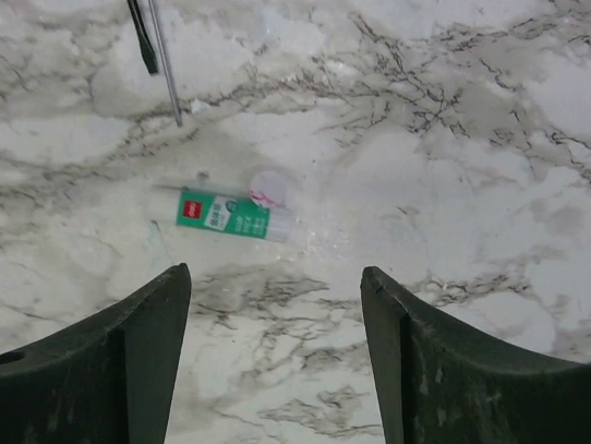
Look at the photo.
The spot at pixel 299,138 is at a depth of 237 mm.
The spot at pixel 56,148 is at a depth of 216 mm.
The spot at pixel 463,148 is at a depth of 256 mm.
The spot at pixel 93,279 is at a depth of 239 mm.
The spot at pixel 423,172 is at a depth of 256 mm.
The spot at pixel 453,403 is at a depth of 66 mm.
